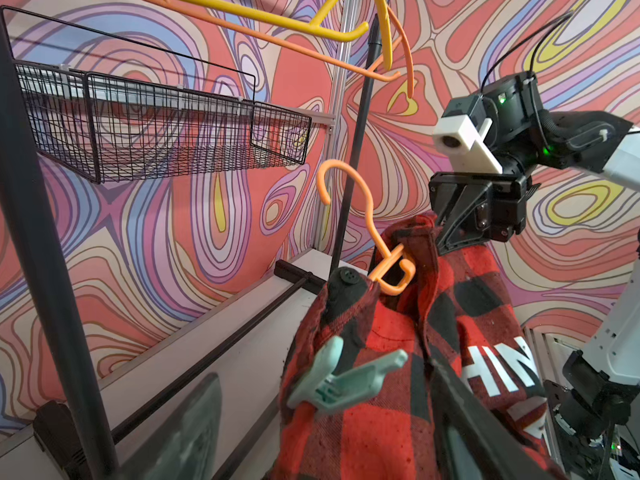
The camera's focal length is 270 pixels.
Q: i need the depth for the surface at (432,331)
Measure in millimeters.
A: Its depth is about 208 mm.
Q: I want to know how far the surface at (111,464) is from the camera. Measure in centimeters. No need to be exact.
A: It's about 27 cm away.
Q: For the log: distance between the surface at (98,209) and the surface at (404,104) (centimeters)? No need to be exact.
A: I get 79 cm.
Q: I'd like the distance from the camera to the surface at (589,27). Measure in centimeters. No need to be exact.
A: 58 cm, roughly.
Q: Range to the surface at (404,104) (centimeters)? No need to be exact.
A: Approximately 80 cm.
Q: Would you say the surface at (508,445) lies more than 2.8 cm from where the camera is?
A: Yes.
